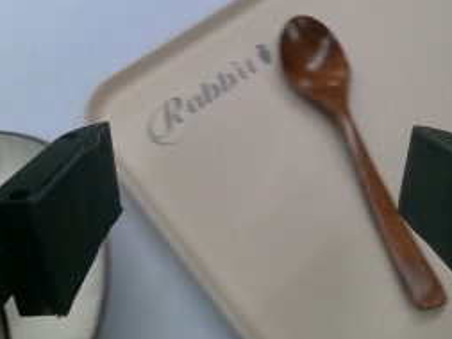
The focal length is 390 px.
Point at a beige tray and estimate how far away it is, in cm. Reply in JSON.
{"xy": [451, 15], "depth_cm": 26.5}
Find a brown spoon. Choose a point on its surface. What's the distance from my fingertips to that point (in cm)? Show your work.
Where the fingertips would meet: pixel (251, 140), depth ≈ 10.8 cm
Brown spoon: pixel (313, 61), depth ≈ 24.0 cm
Forward = object depth - fingertip depth = 24.0 - 10.8 = 13.2 cm
Right of the fingertips ≈ 4.4 cm
Down from the fingertips ≈ -5.5 cm
Distance = sqrt(forward^2 + right^2 + down^2) = sqrt(13.2^2 + 4.4^2 + (-5.5)^2) = 15.0 cm
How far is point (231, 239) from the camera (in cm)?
19.6
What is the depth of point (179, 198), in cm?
21.2
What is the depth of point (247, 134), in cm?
23.0
